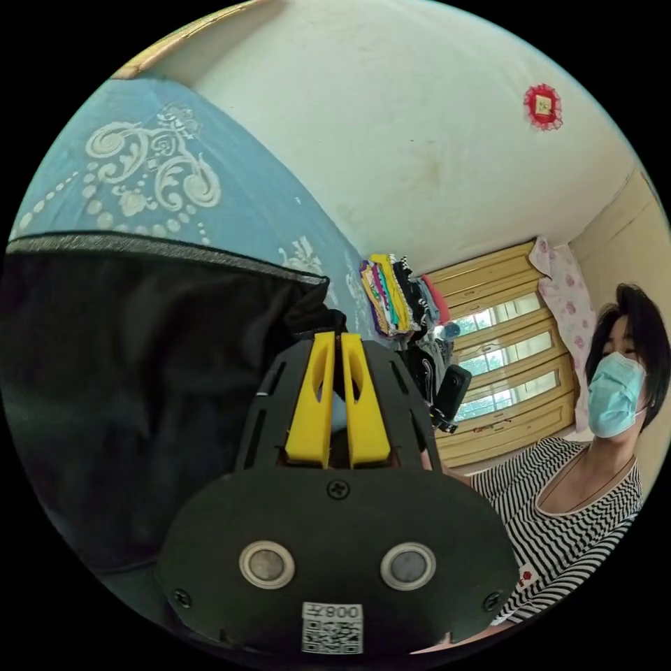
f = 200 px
<question>Looking at this photo, is point (333, 258) farther from the camera than point (463, 356)?
A) No B) Yes</question>
<answer>A)</answer>
<question>Quick check: how far is point (463, 356) from point (280, 266)?
A) 7.9 in B) 33.2 in C) 67.8 in D) 16.2 in</question>
<answer>C)</answer>
<question>Tell me the distance from the viewpoint to point (230, 196).
A) 9.9 in B) 3.7 in C) 6.1 in</question>
<answer>A)</answer>
<question>Which is nearer to the camera, would you say: point (280, 266) or point (468, 435)?
A) point (468, 435) B) point (280, 266)</question>
<answer>B)</answer>
<question>Give me the direct distance from point (490, 329) to point (230, 196).
A) 39.2 in B) 75.2 in C) 277.2 in D) 144.4 in</question>
<answer>B)</answer>
<question>What distance is there between point (253, 235) and point (468, 435)?
A) 41.2 in B) 80.4 in</question>
<answer>B)</answer>
<question>Does the gap between the lens and point (253, 235) exceed 5.8 in?
A) No B) Yes</question>
<answer>B)</answer>
<question>Need depth of point (490, 329) from the camera.
A) 55.7 in B) 96.9 in</question>
<answer>A)</answer>
